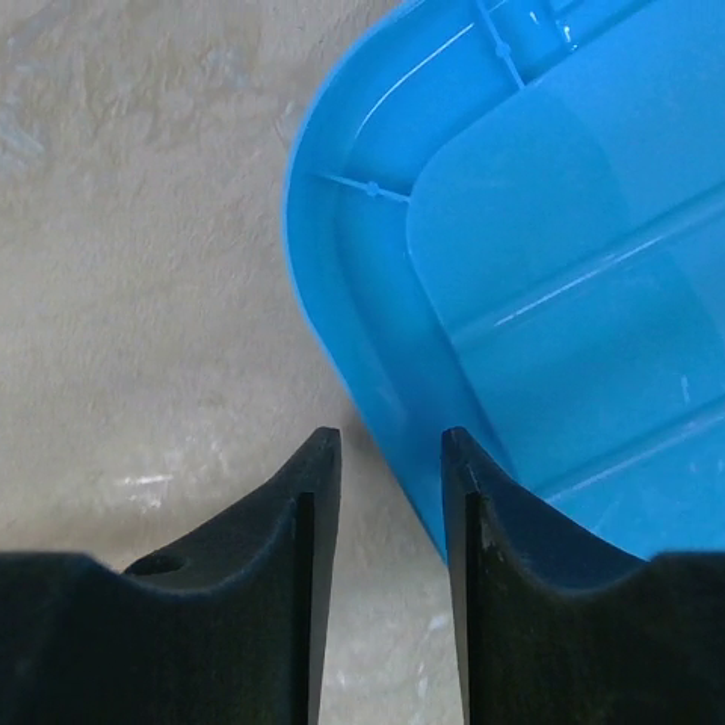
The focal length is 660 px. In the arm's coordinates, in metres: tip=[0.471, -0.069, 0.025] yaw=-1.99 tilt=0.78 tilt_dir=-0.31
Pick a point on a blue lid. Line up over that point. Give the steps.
Blue lid: at (651, 272)
Where the gripper would land: (390, 440)
Gap right in the picture ~ 0.057 m
Gap up in the picture ~ 0.037 m
Picture right, in the arm's axes = (cos(yaw), sin(yaw)) = (cos(-1.99), sin(-1.99)) = (-0.407, -0.913)
Picture up, in the arm's axes = (-sin(yaw), cos(yaw)) = (0.913, -0.407)
Move = gap right * picture right + gap up * picture up = 0.057 * (-0.407, -0.913) + 0.037 * (0.913, -0.407) = (0.011, -0.067) m
Target = tip + move = (0.471, -0.069) + (0.011, -0.067) = (0.482, -0.136) m
Distance to move = sqrt(0.011**2 + (-0.067)**2) = 0.068 m
Lined up before moving (within 0.02 m)? 0.068 >= 0.02, so no
